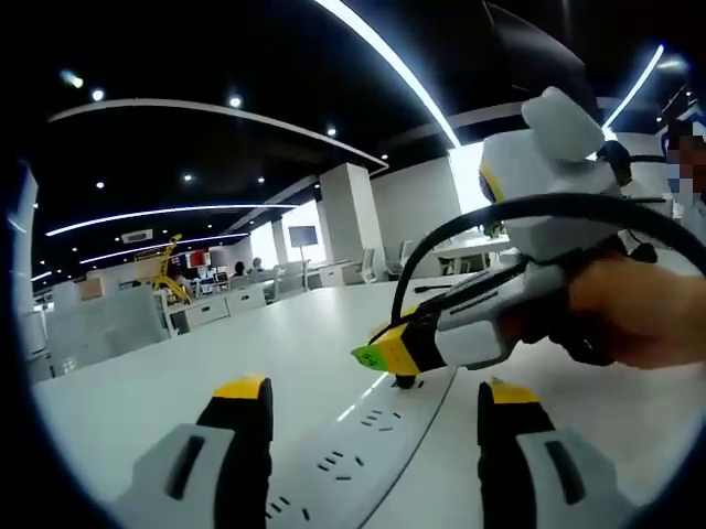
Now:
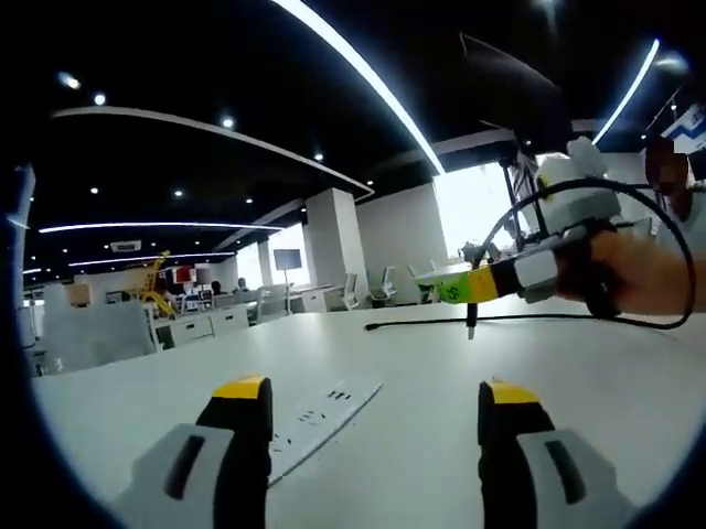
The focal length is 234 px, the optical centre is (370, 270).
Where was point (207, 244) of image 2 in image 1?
[220, 226]
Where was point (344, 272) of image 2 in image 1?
[361, 247]
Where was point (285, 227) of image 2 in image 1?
[298, 205]
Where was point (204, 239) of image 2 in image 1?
[216, 222]
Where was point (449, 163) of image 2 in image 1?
[465, 136]
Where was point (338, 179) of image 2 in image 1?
[351, 153]
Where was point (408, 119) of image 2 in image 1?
[424, 93]
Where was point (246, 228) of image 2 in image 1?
[259, 208]
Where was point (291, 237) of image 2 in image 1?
[306, 214]
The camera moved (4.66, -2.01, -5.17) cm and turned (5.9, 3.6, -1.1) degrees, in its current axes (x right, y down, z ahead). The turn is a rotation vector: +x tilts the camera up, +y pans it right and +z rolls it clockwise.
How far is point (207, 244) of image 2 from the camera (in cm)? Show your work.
In image 1: (220, 226)
Lens distortion: too large to triangulate
Depth by eye ≈ 531.6 cm
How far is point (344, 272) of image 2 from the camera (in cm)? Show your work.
In image 1: (361, 247)
Lens distortion: small
Without the rotation = (361, 247) rotated by (-5.9, -3.6, 1.1) degrees = (347, 271)
Disparity in x = 347 − 344 = 3 px, too small to triangulate
Depth by eye ≈ 414.0 cm
